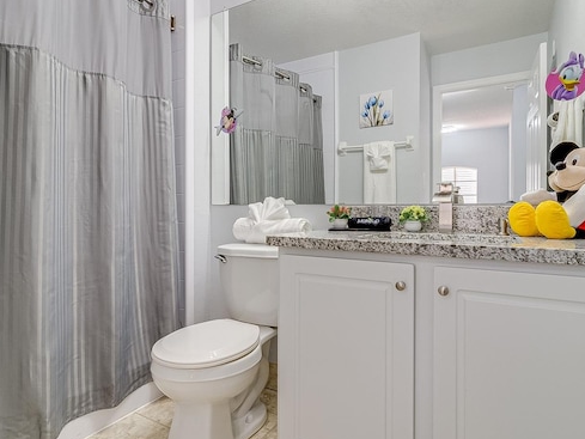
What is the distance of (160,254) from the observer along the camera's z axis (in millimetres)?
1735

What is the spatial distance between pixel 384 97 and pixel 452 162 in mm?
418

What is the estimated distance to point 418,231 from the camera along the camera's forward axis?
142 cm

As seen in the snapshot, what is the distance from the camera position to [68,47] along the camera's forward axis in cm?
137

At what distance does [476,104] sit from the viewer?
1408 mm

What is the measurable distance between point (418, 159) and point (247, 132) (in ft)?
3.13

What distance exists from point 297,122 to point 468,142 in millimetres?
824

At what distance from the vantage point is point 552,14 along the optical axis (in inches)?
50.3

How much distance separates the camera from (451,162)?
1.45 meters

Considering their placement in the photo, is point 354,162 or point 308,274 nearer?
point 308,274

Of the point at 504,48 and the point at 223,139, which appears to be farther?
the point at 223,139

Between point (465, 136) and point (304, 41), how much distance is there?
3.03ft

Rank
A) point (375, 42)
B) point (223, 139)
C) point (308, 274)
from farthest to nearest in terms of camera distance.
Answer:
point (223, 139), point (375, 42), point (308, 274)

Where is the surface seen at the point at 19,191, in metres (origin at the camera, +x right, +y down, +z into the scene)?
(-0.92, -0.09, 1.20)

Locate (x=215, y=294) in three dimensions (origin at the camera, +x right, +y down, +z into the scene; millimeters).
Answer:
(-436, 429, 2029)

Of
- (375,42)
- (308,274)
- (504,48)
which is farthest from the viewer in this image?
(375,42)

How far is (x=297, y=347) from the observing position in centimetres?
116

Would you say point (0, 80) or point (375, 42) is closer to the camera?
point (0, 80)

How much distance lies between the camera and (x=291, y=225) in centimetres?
164

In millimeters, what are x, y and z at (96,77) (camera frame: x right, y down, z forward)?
(-805, -586, 1448)

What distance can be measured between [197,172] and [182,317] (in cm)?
79

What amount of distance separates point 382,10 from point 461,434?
163 centimetres

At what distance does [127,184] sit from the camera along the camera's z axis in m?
1.59
